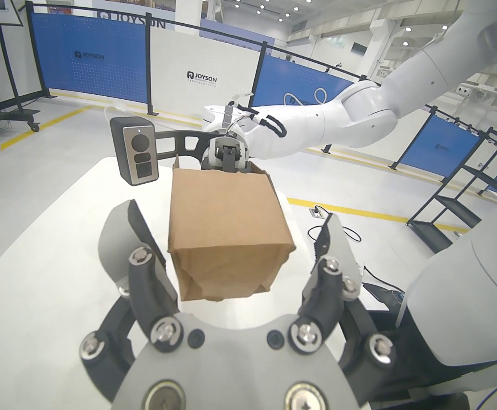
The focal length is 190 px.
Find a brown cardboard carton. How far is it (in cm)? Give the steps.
Location: (230, 238)
Endpoints: (169, 228), (291, 235)
Size in the image = sqrt((291 - 169)^2 + (235 - 228)^2) = 122 px
Actual size: about 6.8 cm
Distance from the camera = focal length * actual size / size in the image = 190 * 6.8 / 122 = 10.6 cm
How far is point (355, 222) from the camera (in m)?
1.77
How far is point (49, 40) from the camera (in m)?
2.04
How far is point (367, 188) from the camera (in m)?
2.38
